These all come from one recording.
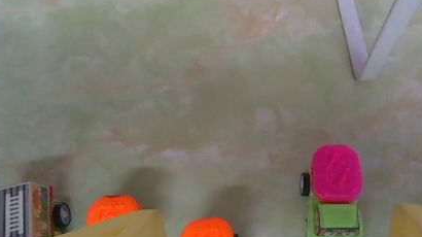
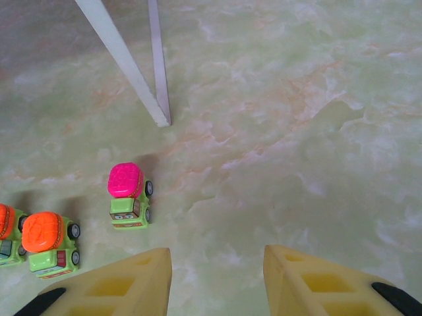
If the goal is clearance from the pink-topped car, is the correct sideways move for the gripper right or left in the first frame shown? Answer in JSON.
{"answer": "left"}
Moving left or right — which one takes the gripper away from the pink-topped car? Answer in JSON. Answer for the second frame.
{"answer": "right"}
